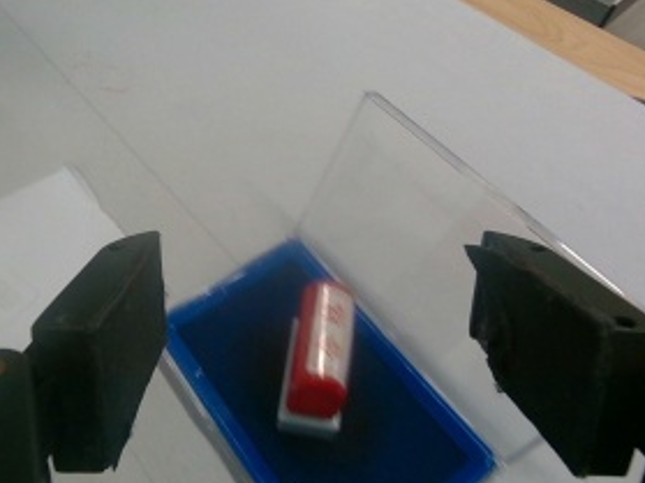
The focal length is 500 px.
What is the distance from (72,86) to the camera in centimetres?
32.1

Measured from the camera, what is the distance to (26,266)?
0.242m

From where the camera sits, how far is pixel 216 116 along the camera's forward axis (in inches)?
12.56

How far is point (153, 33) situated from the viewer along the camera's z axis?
0.362 metres

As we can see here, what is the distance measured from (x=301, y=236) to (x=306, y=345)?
0.113 metres

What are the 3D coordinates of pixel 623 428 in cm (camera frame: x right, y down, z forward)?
(4.1, 2.6, 7.3)

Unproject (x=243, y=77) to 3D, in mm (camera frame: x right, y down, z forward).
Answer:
(-55, -114, 343)

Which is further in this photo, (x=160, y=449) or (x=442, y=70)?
(x=442, y=70)

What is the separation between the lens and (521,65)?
38.3 centimetres

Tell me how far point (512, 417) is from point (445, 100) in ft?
0.691

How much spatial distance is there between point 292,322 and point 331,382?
6.9cm

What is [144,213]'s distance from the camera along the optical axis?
27.0 cm

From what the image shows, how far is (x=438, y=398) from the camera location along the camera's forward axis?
0.215 m

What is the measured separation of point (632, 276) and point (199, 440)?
238mm

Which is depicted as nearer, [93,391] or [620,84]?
[93,391]

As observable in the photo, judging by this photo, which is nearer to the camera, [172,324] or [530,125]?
[172,324]

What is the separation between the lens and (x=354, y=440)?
0.669 feet

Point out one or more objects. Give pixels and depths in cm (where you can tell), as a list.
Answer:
- clear plastic lid (410,192)
- small red-and-white stamp (322,352): 16.5 cm
- blue tray (445,447): 20.7 cm
